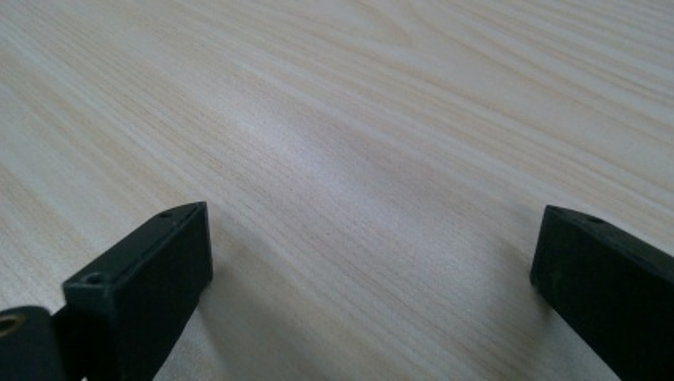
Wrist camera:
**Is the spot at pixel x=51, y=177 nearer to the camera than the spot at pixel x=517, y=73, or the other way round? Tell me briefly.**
The spot at pixel x=51, y=177.

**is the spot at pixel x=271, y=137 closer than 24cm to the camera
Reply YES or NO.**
YES

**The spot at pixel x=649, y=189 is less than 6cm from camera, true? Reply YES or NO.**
NO

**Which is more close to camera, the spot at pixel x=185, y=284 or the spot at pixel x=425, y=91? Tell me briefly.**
The spot at pixel x=185, y=284, it seems.

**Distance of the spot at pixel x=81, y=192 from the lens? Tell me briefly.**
11.1cm, roughly.

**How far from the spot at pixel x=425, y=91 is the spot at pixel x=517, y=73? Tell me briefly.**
Straight line: 3.8cm.

